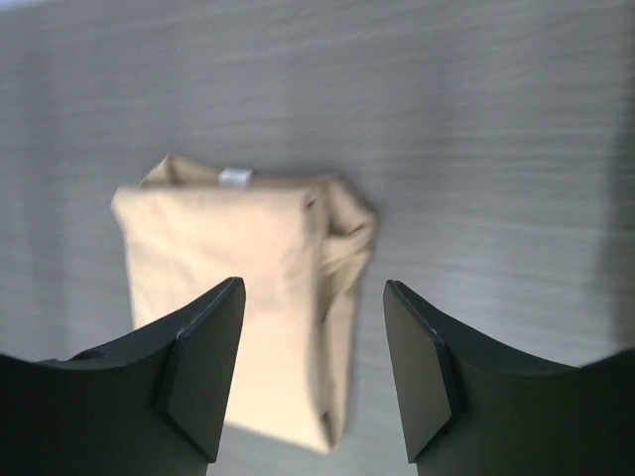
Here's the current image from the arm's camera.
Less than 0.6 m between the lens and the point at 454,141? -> Yes
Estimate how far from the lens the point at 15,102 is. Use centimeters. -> 45.6
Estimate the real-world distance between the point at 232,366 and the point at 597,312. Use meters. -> 0.226
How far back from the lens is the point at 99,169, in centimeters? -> 41.0
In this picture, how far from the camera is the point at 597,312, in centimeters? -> 23.5
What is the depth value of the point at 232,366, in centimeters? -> 12.6
